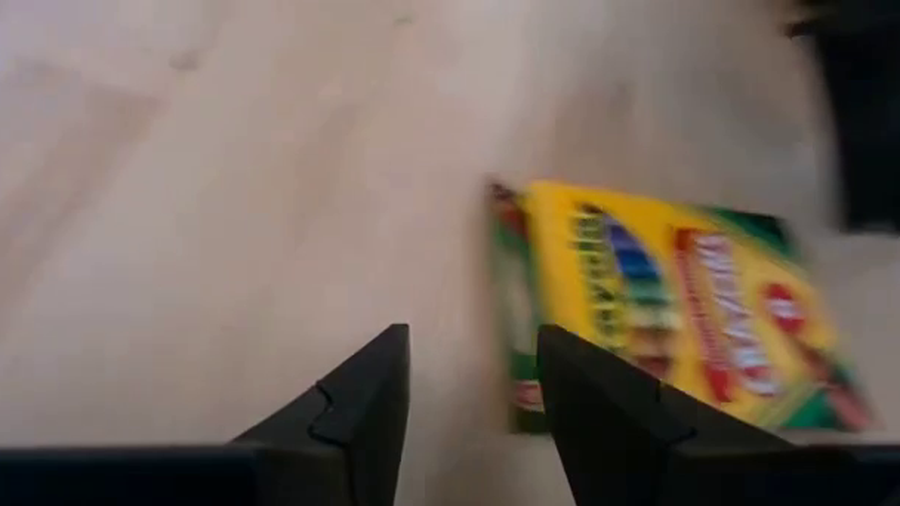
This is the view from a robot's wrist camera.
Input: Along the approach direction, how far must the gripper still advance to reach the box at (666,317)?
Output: 2.2 cm from the fingertips.
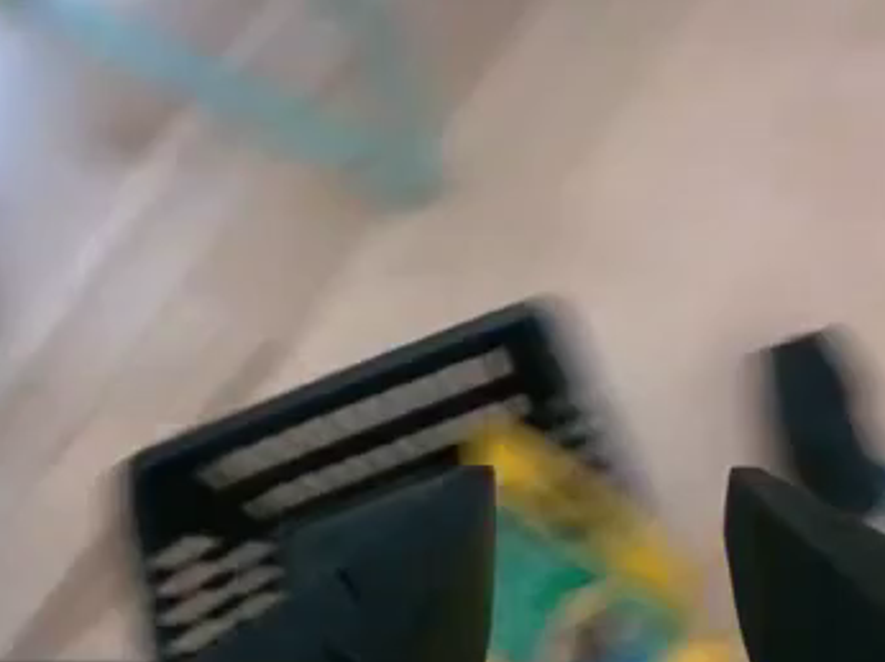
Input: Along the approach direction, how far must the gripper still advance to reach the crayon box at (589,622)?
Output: 4.0 cm from the fingertips.
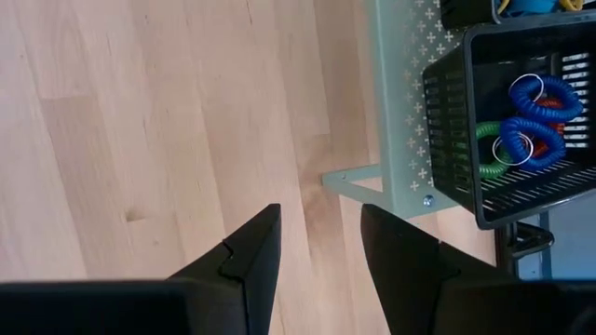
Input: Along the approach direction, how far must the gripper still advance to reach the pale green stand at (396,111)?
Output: 11.4 cm from the fingertips.
